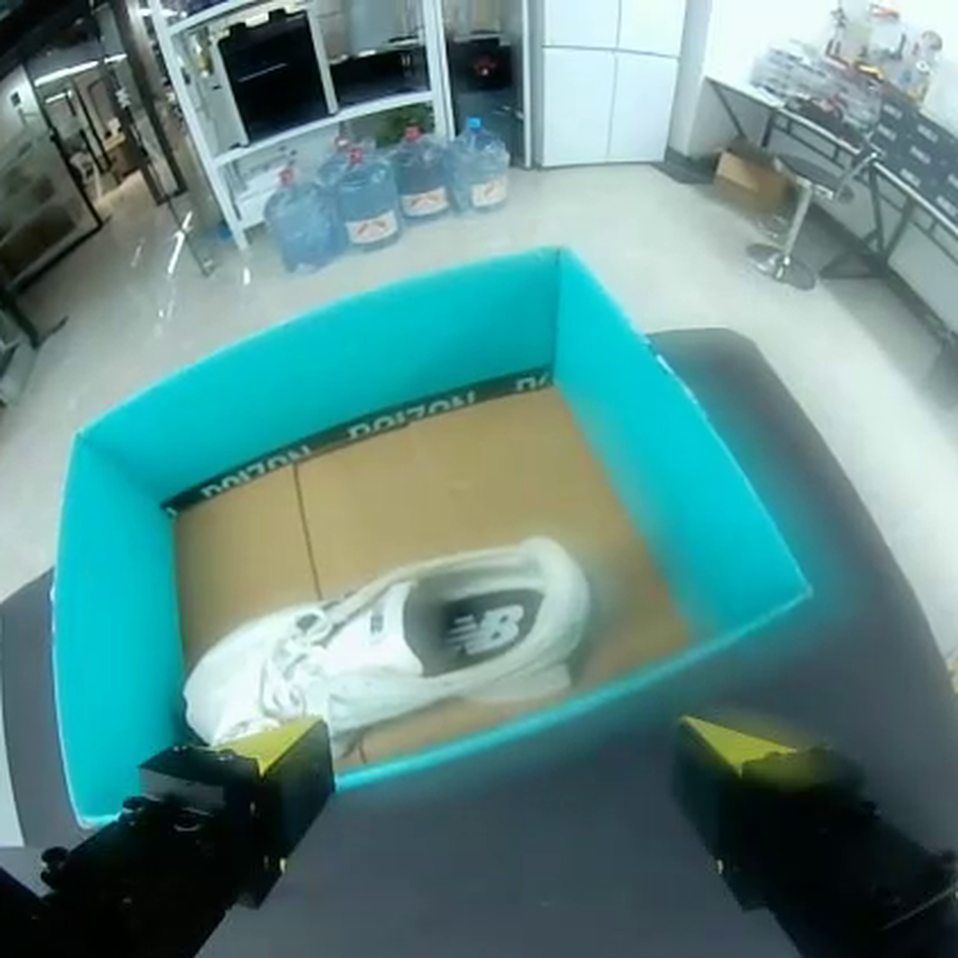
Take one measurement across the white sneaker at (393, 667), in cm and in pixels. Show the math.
Actual span ~ 7.3 cm
Edges: (367, 585), (408, 713)
Span in the image = sqrt((408 - 367)**2 + (713 - 585)**2) = 134 px
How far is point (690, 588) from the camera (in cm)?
31.7
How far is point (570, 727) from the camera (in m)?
0.322
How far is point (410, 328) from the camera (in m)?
0.322
